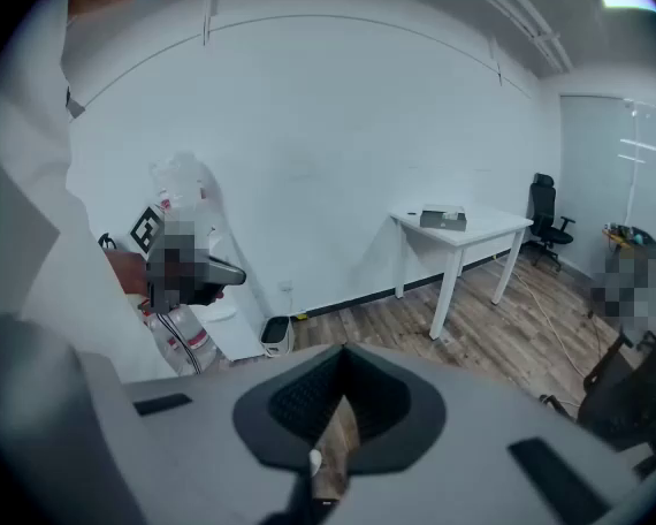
(1) Could you estimate how far the surface at (376,261) is from the camera? Reply in plain English.
Solution: That's 50.2 inches.
(2) Using depth, how far is the white counter at (488,225) from the surface at (336,283)? Reply in plain English.
Solution: It comes to 41.8 inches.
(3) Which is closest to the camera between the white counter at (488,225) and the surface at (336,283)? Reply in plain English.
Solution: Pretty sure it's the white counter at (488,225).
(4) Out of the surface at (237,127) and the surface at (498,264), which is closer in? Reply in plain English.
Solution: I'd say the surface at (237,127).
